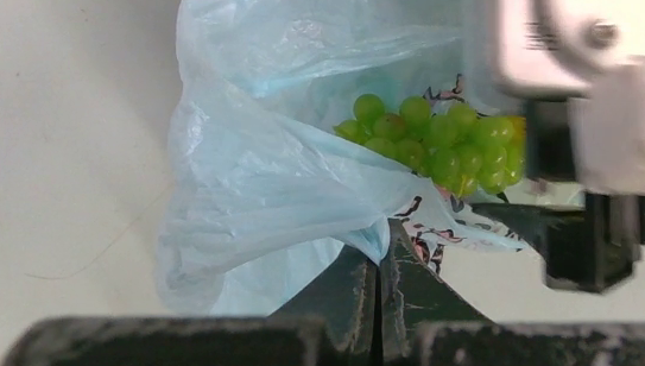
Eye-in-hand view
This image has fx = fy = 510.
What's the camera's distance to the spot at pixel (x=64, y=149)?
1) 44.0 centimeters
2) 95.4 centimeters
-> 1)
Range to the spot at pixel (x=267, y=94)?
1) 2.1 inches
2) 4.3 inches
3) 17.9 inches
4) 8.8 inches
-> 4)
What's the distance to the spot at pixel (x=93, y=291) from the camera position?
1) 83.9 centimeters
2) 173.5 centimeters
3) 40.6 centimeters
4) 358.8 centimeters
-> 3)
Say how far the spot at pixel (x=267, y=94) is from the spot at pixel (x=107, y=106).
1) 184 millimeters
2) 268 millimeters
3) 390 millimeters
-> 2)
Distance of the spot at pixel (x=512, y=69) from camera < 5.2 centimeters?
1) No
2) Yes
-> 1)
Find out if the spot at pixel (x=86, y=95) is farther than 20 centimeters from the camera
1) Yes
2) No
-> 1)
